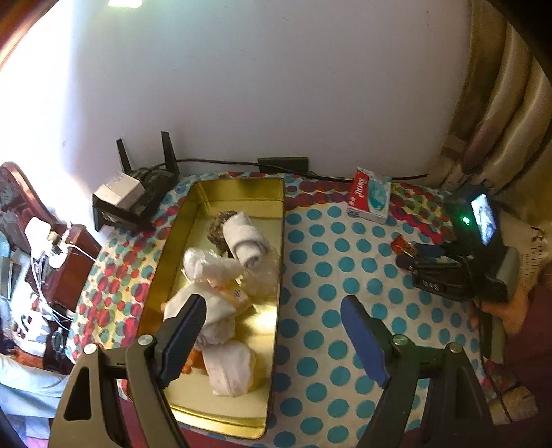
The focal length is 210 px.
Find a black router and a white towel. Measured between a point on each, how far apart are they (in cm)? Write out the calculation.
Black router: at (158, 181), depth ≈ 37.5 cm
White towel: at (248, 246), depth ≈ 21.7 cm
Difference in the image plane ≈ 24.2 cm
Depth difference = 37.5 − 21.7 = 15.8 cm
Total distance = √(difference in the image plane² + depth difference²) = √(24.2² + 15.8²) = 28.9 cm
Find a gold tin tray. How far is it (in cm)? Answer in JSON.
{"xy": [242, 416], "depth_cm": 17.0}
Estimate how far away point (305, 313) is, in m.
0.244
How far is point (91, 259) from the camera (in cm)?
69.9
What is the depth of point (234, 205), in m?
0.354
